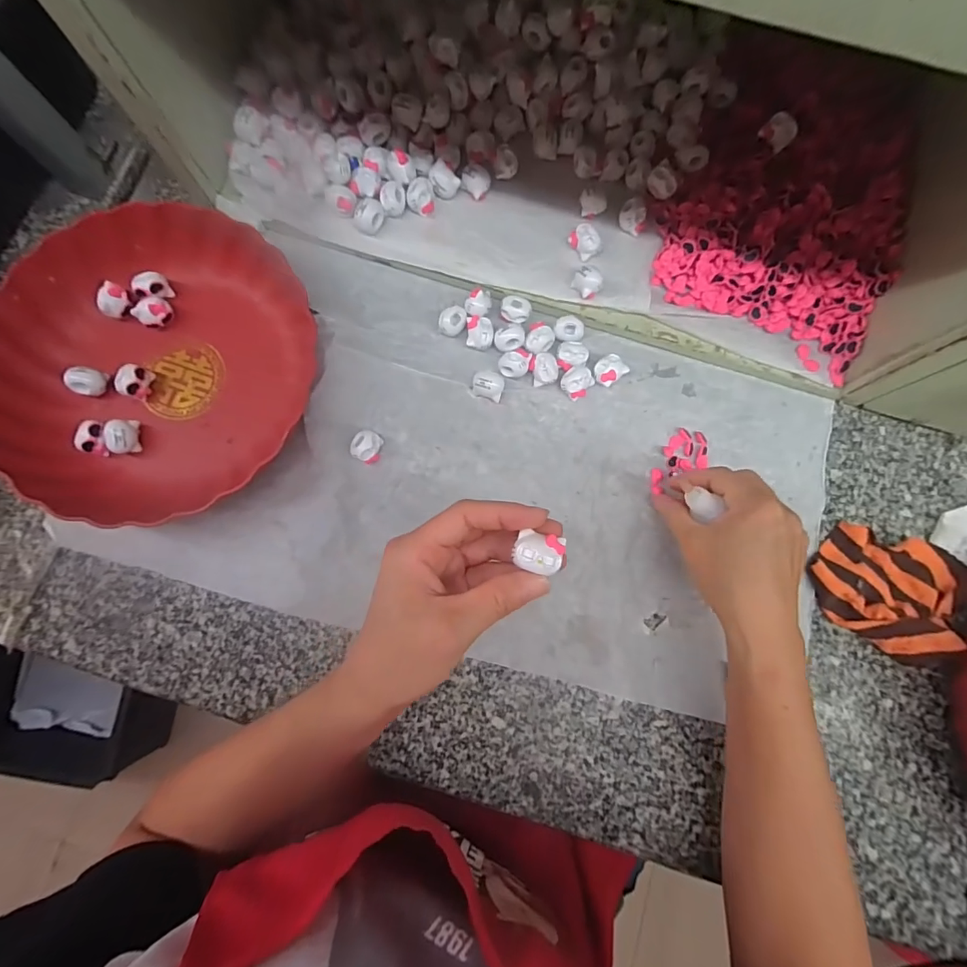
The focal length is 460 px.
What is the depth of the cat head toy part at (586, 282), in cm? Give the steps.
Edge pixels: (585, 265), (585, 300)
Real span ≈ 2.8 cm
Span in the image = 300 − 265 = 35 px
Distance = focal length × real span / span in the image = 460 × 2.8 / 35 = 36.8 cm
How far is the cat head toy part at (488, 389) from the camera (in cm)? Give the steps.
Edge pixels: (472, 380), (504, 390)
Real span ≈ 2.7 cm
Span in the image = √((504 − 472)² + (390 − 380)²) = 34 px
Distance = focal length × real span / span in the image = 460 × 2.7 / 34 = 36.5 cm
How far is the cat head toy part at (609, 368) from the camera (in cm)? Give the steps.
Edge pixels: (595, 381), (622, 360)
Real span ≈ 2.8 cm
Span in the image = √((622 − 595)² + (381 − 360)²) = 34 px
Distance = focal length × real span / span in the image = 460 × 2.8 / 34 = 37.9 cm
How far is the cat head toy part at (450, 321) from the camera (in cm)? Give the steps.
Edge pixels: (453, 305), (453, 337)
Real span ≈ 2.7 cm
Span in the image = 337 − 305 = 32 px
Distance = focal length × real span / span in the image = 460 × 2.7 / 32 = 38.8 cm
